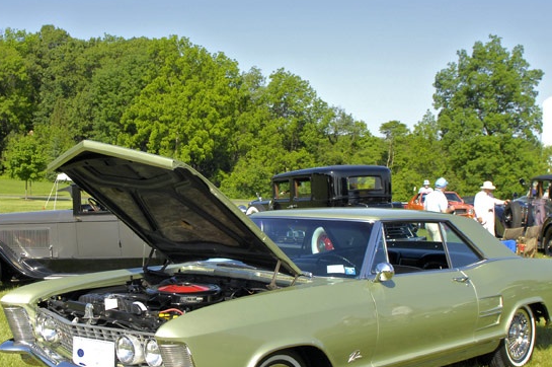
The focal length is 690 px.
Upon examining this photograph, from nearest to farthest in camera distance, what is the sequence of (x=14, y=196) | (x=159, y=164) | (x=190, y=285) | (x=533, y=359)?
(x=159, y=164) → (x=190, y=285) → (x=533, y=359) → (x=14, y=196)

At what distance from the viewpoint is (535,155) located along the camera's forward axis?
44.5 meters

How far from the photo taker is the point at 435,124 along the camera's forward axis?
5458cm

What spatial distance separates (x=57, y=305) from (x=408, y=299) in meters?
2.38

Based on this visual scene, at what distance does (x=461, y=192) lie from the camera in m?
43.8

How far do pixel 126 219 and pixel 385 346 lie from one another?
2144 millimetres

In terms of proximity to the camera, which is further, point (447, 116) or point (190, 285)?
point (447, 116)

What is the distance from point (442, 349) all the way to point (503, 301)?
34.6 inches

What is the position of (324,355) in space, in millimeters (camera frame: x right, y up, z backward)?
(285, -1033, -4218)

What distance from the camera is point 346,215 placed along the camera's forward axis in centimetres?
514

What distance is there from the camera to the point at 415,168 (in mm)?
48485

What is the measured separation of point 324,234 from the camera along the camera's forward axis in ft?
16.5

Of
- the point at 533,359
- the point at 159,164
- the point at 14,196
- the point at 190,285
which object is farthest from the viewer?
the point at 14,196

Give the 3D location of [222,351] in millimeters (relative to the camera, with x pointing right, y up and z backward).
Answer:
(-290, -895, -3677)

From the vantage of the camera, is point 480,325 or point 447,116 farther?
point 447,116

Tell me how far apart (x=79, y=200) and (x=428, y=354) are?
6.03m

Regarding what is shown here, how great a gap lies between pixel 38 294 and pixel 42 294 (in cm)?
2

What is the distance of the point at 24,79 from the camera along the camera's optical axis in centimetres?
7238

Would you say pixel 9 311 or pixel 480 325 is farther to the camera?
pixel 480 325

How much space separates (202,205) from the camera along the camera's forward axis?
4607 millimetres

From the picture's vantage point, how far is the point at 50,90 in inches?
3029

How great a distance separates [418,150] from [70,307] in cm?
4559

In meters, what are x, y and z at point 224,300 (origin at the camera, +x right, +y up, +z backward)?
(-0.33, -0.75, -4.40)
